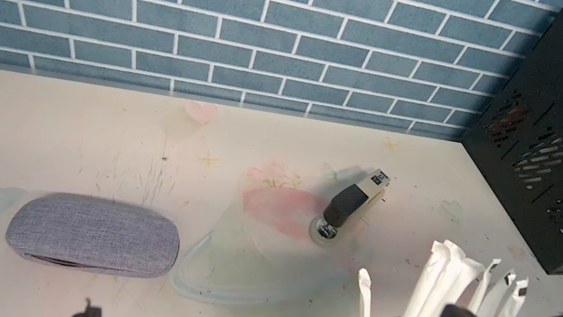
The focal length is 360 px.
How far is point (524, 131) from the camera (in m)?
0.56
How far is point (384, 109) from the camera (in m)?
0.66
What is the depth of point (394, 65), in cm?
60.0
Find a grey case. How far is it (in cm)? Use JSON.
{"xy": [73, 231], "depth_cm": 35.0}
